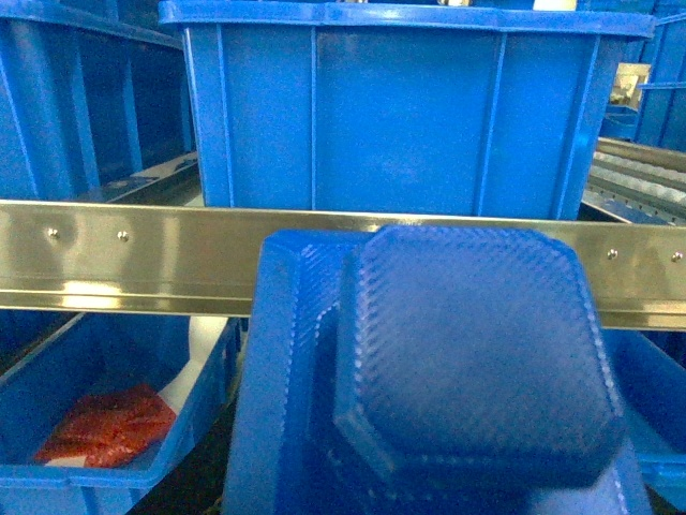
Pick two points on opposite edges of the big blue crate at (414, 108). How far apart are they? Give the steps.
Actual size ≈ 30.5 cm
Edge pixels: (192, 101), (601, 115)
Size in the image = sqrt((601 - 192)^2 + (115 - 101)^2) = 409 px
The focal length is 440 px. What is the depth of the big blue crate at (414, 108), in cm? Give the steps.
Distance from the camera = focal length * actual size / size in the image = 440 * 30.5 / 409 = 32.8 cm
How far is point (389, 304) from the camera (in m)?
0.070
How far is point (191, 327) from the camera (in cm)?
96.4
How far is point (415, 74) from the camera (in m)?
0.309
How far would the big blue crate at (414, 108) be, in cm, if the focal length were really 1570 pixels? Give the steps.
Distance from the camera = focal length * actual size / size in the image = 1570 * 30.5 / 409 = 117.1 cm
